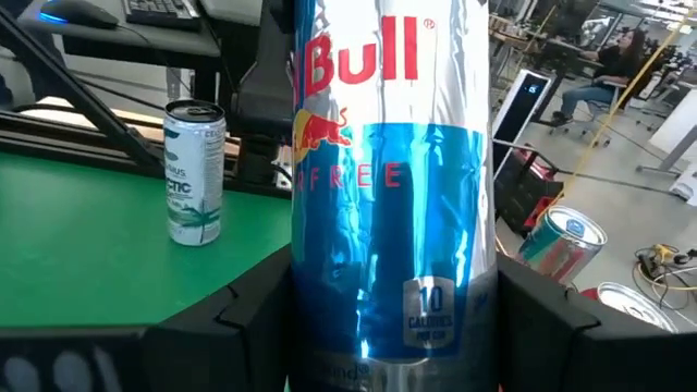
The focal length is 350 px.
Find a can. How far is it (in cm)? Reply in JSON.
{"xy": [194, 119], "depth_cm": 32.8}
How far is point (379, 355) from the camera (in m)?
0.07
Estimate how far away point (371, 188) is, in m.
0.07
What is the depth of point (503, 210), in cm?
241.4
